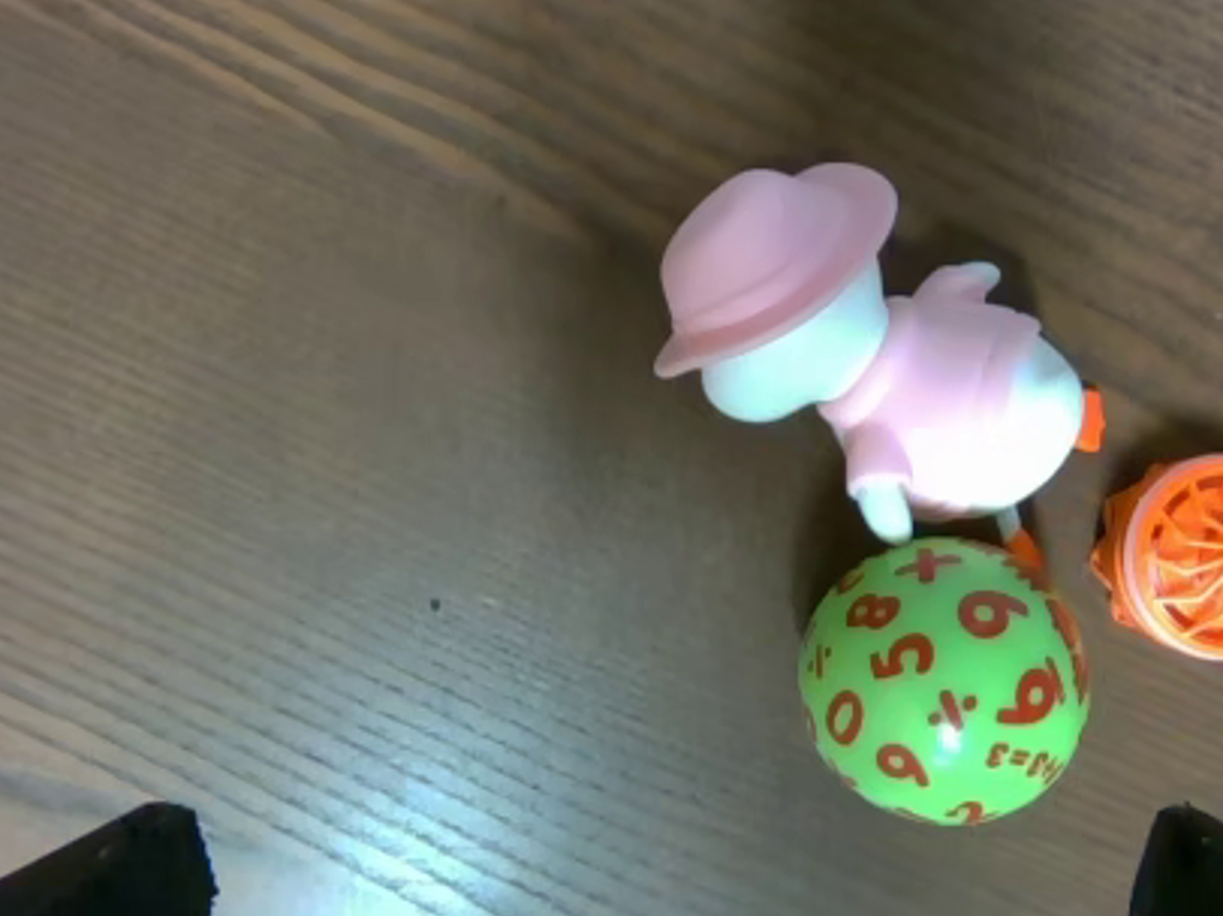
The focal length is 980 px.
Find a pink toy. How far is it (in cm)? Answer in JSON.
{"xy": [959, 408], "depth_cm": 22.2}
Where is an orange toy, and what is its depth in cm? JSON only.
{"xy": [1206, 558], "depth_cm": 24.3}
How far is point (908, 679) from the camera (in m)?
0.20
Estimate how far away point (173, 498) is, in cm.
25.5
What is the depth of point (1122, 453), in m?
0.27
